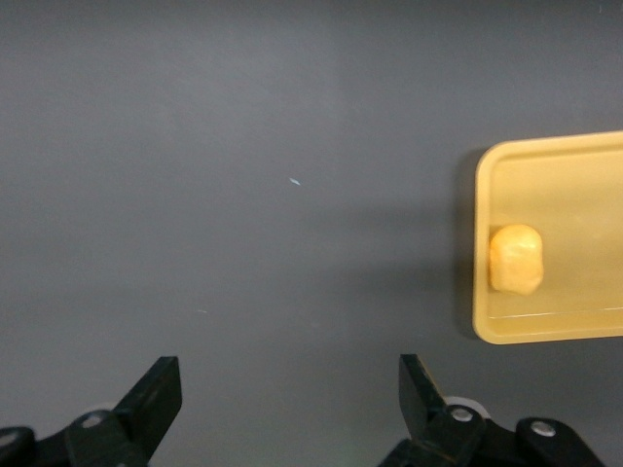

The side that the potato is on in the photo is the right.
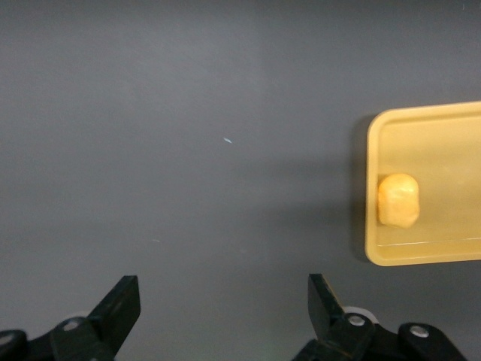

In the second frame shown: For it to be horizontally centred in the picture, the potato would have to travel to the left.
